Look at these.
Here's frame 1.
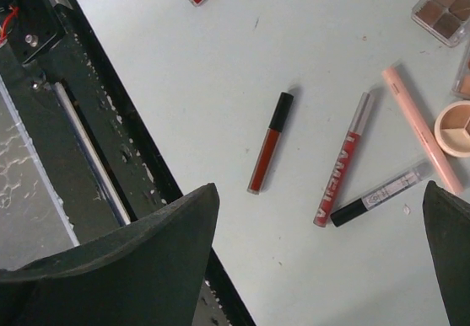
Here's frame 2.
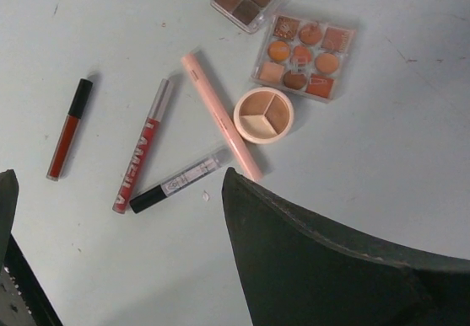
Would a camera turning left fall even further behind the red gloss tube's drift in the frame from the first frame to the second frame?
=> No.
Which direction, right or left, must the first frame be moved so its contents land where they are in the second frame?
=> Left.
